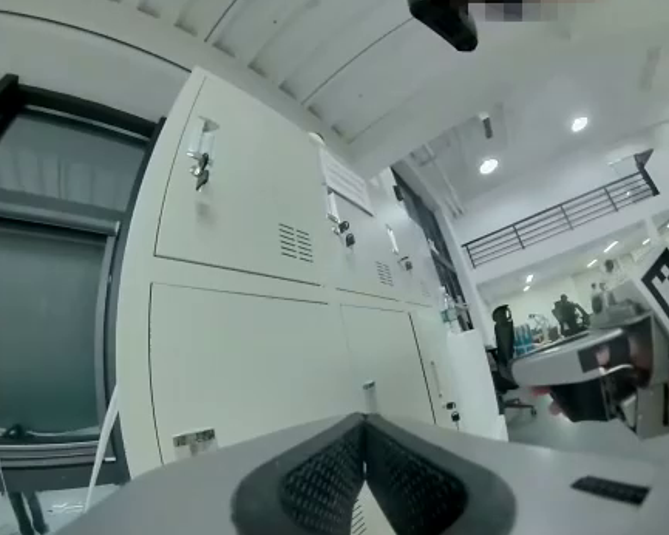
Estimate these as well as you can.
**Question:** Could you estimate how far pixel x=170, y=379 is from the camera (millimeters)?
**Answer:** 183 millimeters

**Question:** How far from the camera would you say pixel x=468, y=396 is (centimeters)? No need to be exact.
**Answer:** 76 centimeters

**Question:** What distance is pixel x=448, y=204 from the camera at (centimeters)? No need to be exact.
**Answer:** 578 centimeters

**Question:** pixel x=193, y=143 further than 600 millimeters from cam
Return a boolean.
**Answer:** False

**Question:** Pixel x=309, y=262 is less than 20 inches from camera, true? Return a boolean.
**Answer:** True

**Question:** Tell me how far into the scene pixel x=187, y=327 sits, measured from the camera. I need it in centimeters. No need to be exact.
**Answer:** 22 centimeters

